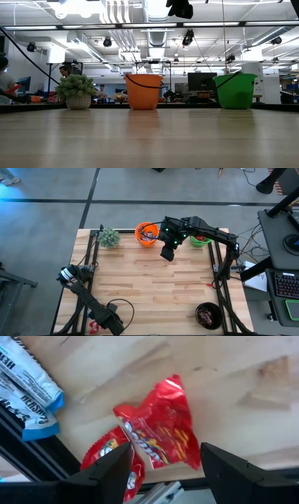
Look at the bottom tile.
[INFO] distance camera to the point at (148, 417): 11.0 cm.
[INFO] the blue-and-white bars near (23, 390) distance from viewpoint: 13.3 cm.
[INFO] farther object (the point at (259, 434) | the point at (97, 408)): The point at (97, 408).
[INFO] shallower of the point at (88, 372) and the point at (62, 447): The point at (88, 372).
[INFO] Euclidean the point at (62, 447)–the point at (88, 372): 10.5 cm.
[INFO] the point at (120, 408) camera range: 13.0 cm.
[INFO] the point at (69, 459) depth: 19.0 cm.
